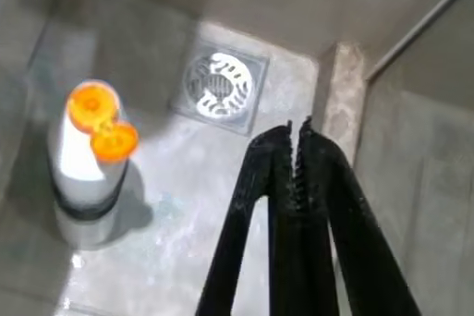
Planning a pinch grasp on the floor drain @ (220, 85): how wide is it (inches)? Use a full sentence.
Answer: The floor drain @ (220, 85) is roughly 3.7in across.
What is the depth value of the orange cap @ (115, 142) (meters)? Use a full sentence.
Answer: The orange cap @ (115, 142) has a depth from the camera of 0.380m.
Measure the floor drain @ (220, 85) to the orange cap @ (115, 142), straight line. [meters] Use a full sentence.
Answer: In the real scene, the floor drain @ (220, 85) and the orange cap @ (115, 142) are separated by 0.341m, point to point.
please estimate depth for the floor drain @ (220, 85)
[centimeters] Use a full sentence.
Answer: From where the picture was taken, the floor drain @ (220, 85) is about 70.4cm away.
